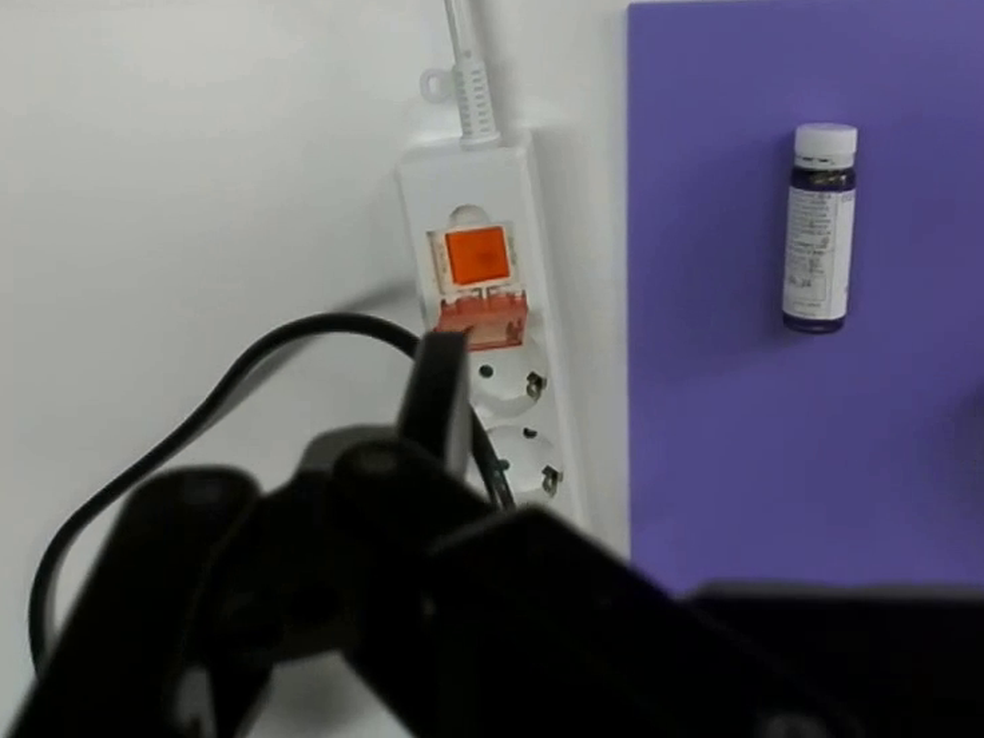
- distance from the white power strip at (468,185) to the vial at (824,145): 0.132 metres
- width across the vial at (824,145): 0.024 metres
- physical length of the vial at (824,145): 0.081 metres
